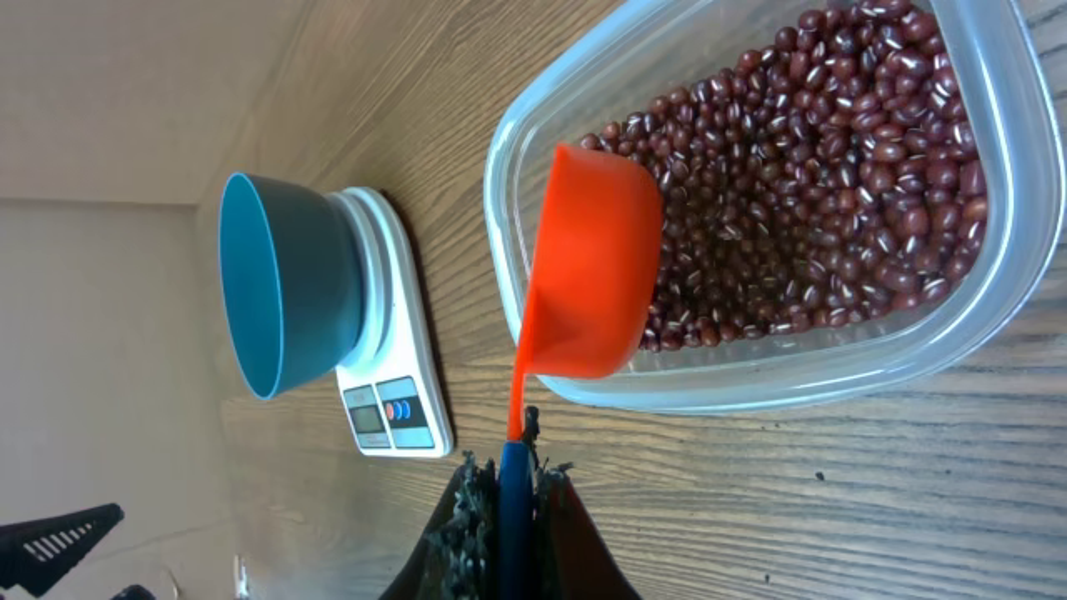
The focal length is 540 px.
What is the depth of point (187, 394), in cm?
103.4
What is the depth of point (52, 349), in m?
0.907
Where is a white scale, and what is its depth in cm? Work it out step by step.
Location: (387, 372)
Endpoints: (347, 189), (405, 456)
Span in pixels = √((405 − 347)² + (456 − 189)²) = 273 px
Physical span ≈ 21.1 cm
Distance from the camera = focal length × physical span / span in pixels = 540 × 21.1 / 273 = 41.7 cm
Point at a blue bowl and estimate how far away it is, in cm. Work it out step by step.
Location: (287, 244)
Endpoints: (279, 181), (304, 382)
Span in pixels = √((304 − 279)² + (382 − 181)²) = 203 px
Physical span ≈ 13.8 cm
Distance from the camera = focal length × physical span / span in pixels = 540 × 13.8 / 203 = 36.7 cm
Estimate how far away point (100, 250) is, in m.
0.964
